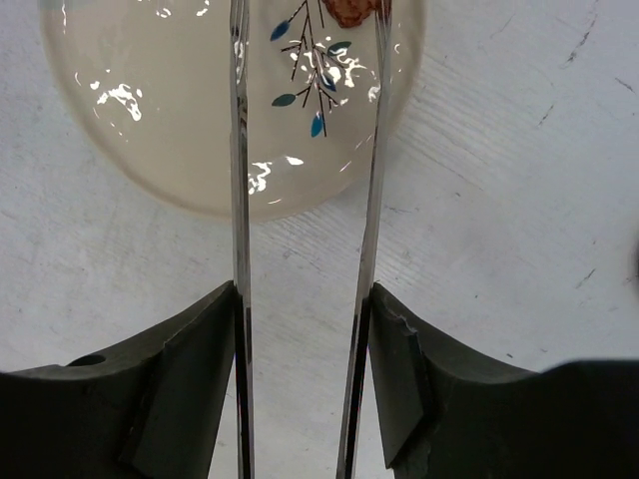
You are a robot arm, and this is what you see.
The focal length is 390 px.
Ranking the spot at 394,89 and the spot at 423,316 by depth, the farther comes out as the spot at 423,316.
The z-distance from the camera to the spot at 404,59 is 20 centimeters.
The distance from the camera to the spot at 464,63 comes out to 21 centimeters.
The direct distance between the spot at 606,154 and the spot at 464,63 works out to 9 centimeters.
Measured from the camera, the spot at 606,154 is 21 centimeters away.
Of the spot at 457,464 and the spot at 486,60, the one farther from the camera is the spot at 486,60.
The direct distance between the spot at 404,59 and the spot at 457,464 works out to 20 centimeters.
